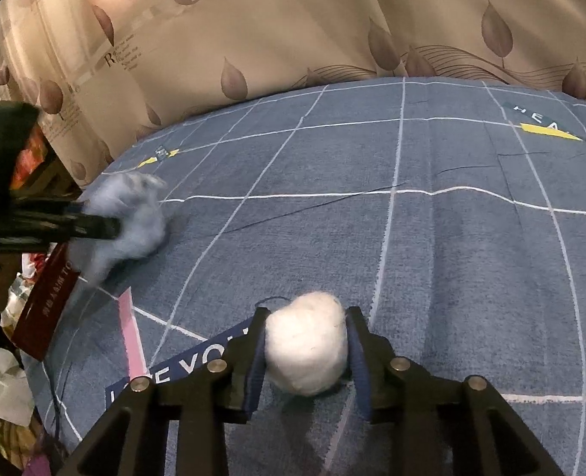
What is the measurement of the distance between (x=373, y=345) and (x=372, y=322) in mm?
34

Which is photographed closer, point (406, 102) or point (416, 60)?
point (406, 102)

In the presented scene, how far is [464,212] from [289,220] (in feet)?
0.391

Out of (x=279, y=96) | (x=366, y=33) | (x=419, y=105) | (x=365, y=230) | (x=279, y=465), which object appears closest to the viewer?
(x=279, y=465)

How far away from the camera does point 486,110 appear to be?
21.0cm

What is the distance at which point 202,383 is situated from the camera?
0.223 feet

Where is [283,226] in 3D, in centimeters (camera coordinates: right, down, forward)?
(-0.7, -0.8, 18.5)

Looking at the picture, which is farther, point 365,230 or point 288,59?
point 288,59

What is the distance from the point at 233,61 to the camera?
0.385 meters

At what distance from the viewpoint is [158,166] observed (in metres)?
0.396

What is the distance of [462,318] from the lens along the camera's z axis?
0.328ft

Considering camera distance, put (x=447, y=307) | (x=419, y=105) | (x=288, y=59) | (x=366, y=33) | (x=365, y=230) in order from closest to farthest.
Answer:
(x=447, y=307) → (x=365, y=230) → (x=419, y=105) → (x=366, y=33) → (x=288, y=59)

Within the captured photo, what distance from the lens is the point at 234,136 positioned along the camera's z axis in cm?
34.8

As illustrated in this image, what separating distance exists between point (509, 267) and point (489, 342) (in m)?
0.046

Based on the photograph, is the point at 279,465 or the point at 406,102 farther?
the point at 406,102

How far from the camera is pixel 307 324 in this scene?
3.88 inches

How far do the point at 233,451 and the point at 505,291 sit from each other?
0.505 feet

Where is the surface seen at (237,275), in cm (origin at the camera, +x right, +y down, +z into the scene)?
(-3.6, 2.4, 16.9)

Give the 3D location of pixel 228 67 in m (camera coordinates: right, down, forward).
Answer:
(-0.120, -0.308, 0.395)

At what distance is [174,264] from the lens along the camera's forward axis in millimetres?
199

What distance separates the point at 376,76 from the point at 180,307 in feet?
1.346

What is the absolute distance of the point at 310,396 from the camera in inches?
3.99

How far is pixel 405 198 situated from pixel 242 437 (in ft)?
0.556
